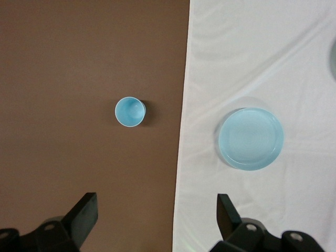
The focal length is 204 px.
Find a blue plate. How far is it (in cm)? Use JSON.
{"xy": [251, 138], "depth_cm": 58.9}
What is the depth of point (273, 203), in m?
0.619
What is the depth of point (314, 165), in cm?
59.8
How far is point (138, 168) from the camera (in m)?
0.621
